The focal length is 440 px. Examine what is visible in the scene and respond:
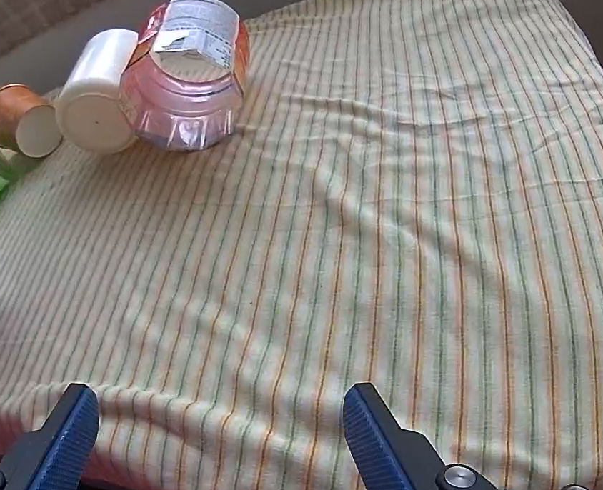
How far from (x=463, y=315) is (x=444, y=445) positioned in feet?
0.17

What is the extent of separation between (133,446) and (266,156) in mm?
178

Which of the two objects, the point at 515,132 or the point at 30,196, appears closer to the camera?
the point at 515,132

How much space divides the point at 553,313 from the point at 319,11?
0.34m

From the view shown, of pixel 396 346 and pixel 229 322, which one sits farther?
pixel 229 322

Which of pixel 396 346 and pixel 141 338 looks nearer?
pixel 396 346

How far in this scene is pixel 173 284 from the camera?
0.22 m

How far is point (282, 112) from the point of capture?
28.7cm

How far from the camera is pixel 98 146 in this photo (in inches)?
12.12

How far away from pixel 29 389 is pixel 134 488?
8.4 cm

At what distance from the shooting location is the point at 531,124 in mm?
218

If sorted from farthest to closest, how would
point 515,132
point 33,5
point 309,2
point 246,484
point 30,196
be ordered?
point 33,5 > point 309,2 > point 30,196 > point 515,132 > point 246,484

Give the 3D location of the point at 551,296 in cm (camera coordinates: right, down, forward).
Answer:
(10.3, 1.9, 15.8)

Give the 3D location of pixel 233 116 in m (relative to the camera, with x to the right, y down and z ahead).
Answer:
(-0.041, -0.082, 0.268)

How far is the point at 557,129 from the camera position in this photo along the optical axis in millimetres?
213

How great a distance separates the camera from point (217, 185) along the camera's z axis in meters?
0.26

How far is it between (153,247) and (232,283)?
6.2 cm

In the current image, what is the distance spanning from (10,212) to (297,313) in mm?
288

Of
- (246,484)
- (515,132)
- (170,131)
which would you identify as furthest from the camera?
(170,131)

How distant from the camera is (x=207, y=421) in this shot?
161 millimetres

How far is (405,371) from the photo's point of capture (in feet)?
0.52

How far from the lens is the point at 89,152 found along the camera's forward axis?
336 mm

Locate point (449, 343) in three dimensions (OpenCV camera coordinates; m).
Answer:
(0.058, 0.037, 0.162)
